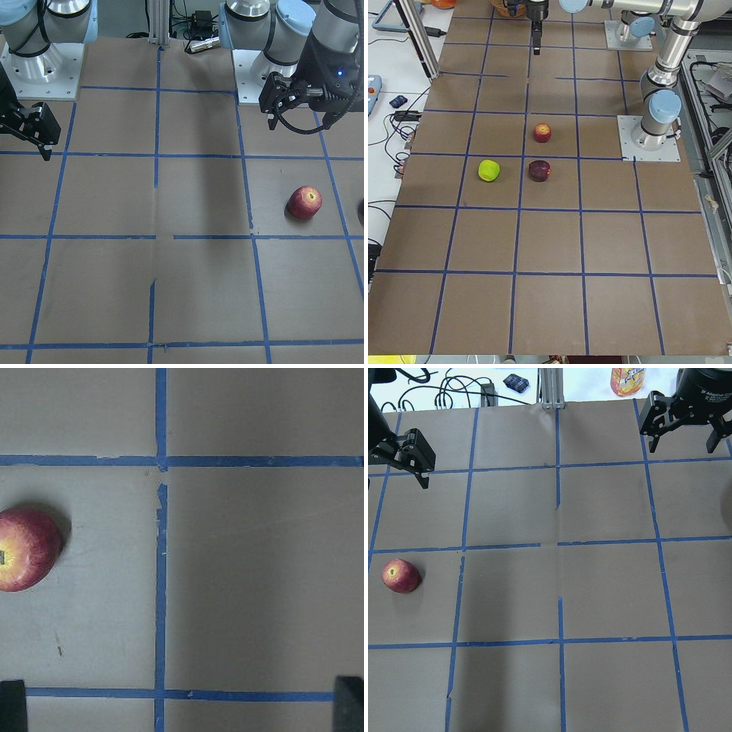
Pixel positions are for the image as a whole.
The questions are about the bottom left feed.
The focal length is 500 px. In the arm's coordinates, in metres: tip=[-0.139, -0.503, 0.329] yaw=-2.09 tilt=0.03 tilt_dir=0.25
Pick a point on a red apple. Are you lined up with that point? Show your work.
Red apple: pixel (15, 550)
Where the gripper would land: (160, 536)
Gap right in the image: about -0.126 m
Gap up in the image: about -0.002 m
Image right, in the arm's axes = (cos(yaw), sin(yaw)) = (cos(-2.09), sin(-2.09)) = (-0.496, -0.868)
Image up, in the arm's axes = (-sin(yaw), cos(yaw)) = (0.868, -0.496)
Move = gap right * image right + gap up * image up = -0.126 * (-0.496, -0.868) + (-0.002) * (0.868, -0.496) = (0.061, 0.110) m
New position = tip + move = (-0.139, -0.503) + (0.061, 0.110) = (-0.078, -0.393) m
Distance to move = sqrt(0.061^2 + 0.110^2) = 0.126 m
Lined up (within 0.02 m)? 0.126 >= 0.02, so no
